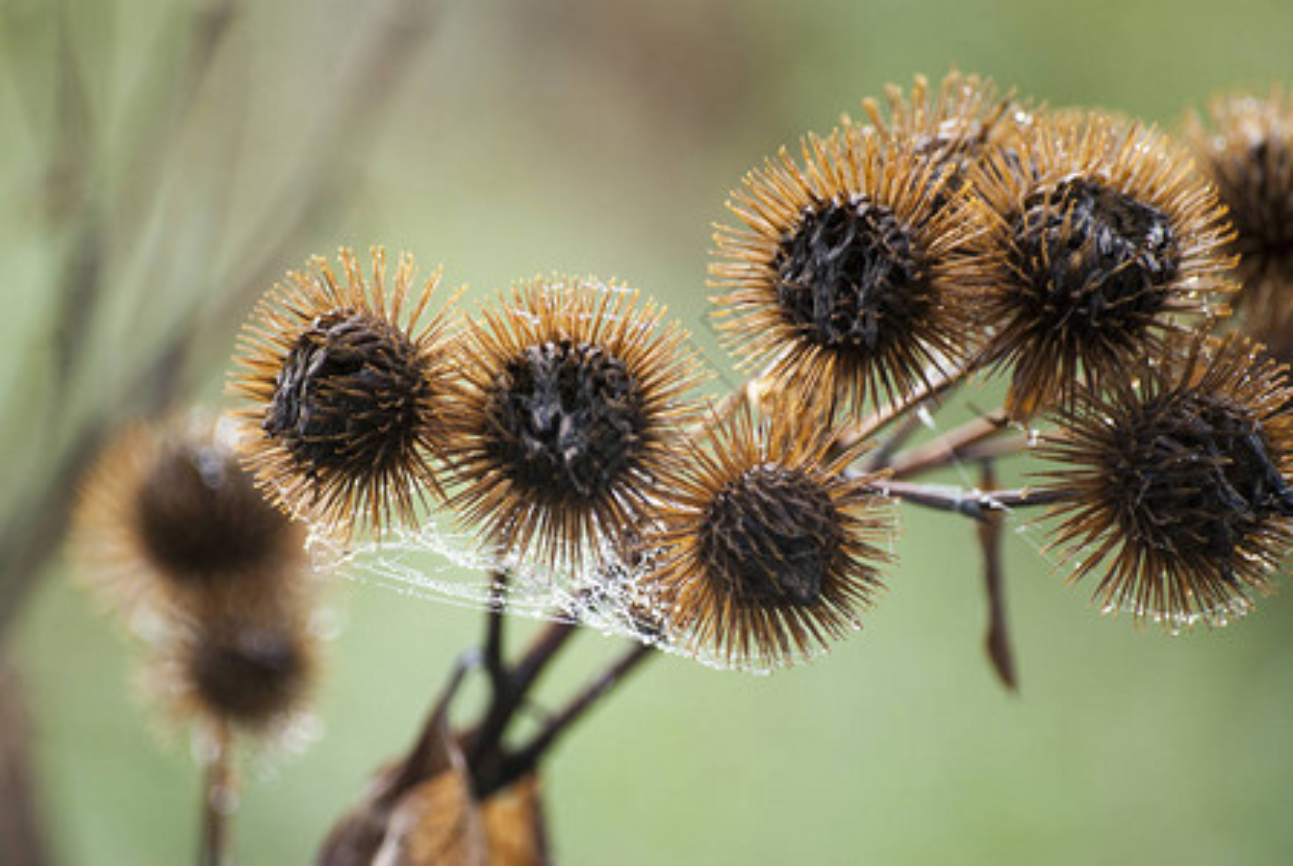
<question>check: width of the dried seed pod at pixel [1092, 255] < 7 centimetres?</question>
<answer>yes</answer>
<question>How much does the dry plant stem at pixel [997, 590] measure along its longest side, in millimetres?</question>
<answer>24 millimetres</answer>
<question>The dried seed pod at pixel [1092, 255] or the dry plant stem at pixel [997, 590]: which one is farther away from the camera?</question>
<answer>the dry plant stem</answer>
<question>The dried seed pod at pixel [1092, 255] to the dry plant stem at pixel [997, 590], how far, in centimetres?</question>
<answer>4.4 centimetres</answer>
